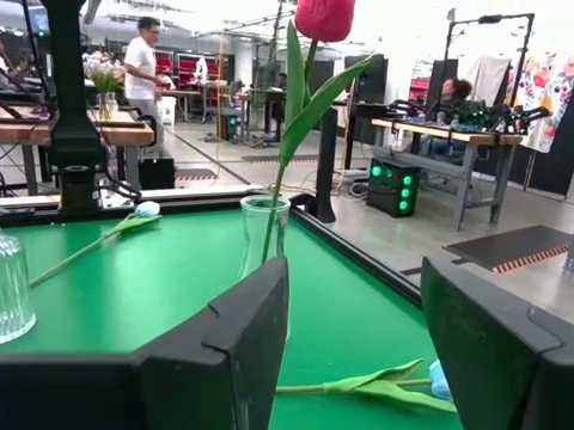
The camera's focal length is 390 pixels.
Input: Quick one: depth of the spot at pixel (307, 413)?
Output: It's about 30.4 centimeters away.
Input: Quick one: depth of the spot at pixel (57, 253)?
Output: It's about 57.2 centimeters away.
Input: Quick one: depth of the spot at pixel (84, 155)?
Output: It's about 67.0 centimeters away.
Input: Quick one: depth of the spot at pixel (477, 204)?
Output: It's about 338.5 centimeters away.
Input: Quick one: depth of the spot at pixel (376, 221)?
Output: It's about 340.0 centimeters away.
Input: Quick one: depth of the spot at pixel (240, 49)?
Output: It's about 521.6 centimeters away.
